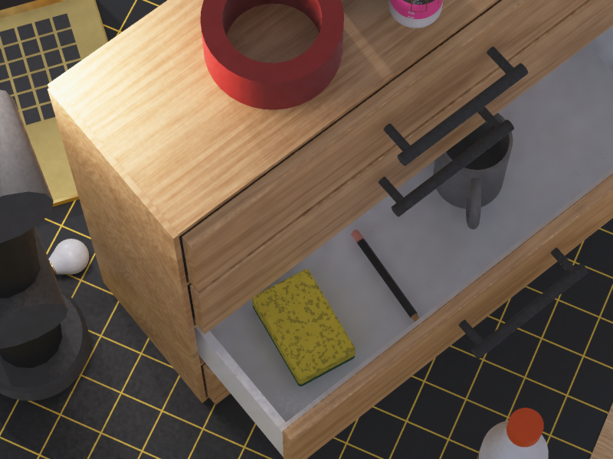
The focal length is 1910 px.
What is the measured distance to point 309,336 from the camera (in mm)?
1736

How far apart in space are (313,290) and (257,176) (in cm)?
30.7

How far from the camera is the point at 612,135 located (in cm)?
183.5

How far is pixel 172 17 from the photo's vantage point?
1.511 meters

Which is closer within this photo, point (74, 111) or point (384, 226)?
point (74, 111)

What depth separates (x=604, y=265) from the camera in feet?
6.279

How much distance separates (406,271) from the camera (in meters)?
1.785

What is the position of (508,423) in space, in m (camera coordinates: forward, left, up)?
(1.616, -0.170, -0.164)

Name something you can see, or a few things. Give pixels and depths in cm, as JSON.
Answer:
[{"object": "bulb", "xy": [69, 257], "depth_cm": 188.0}, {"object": "pencil", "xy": [385, 275], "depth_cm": 177.5}]

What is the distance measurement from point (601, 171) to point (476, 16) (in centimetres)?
35.7

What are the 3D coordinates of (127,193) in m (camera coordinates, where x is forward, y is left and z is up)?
(1.482, 0.139, 0.028)

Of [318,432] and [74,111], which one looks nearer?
[74,111]

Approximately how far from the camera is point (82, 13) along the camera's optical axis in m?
2.002

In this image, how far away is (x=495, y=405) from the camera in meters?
1.861

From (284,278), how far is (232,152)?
1.088 ft

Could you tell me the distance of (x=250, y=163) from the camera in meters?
1.466

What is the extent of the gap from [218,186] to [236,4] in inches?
5.76

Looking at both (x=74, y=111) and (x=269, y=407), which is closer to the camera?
(x=74, y=111)
